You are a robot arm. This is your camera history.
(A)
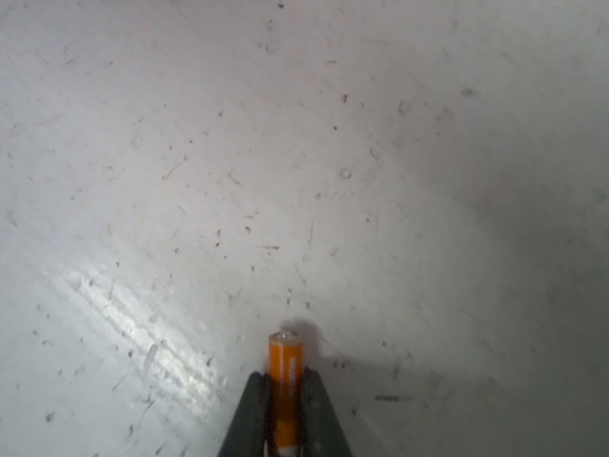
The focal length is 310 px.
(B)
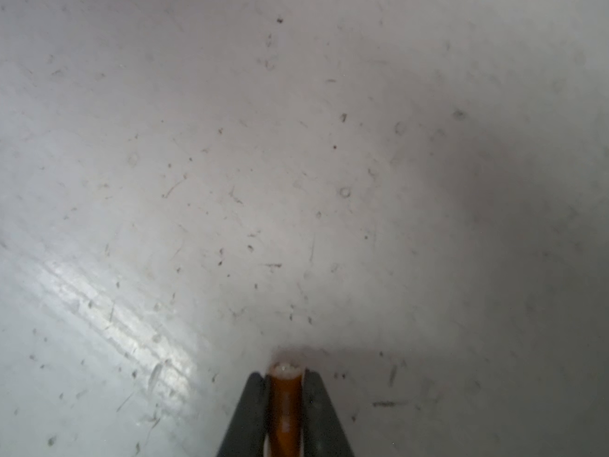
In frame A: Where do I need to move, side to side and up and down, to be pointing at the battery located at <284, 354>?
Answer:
Right 0.0 inches, up 0.5 inches.
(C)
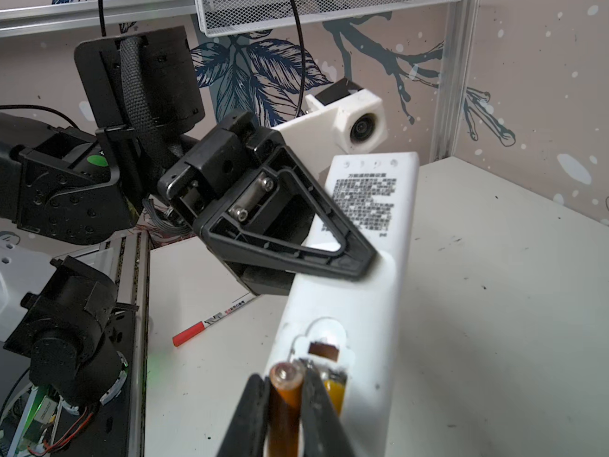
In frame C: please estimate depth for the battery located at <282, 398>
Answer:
3.4 inches.
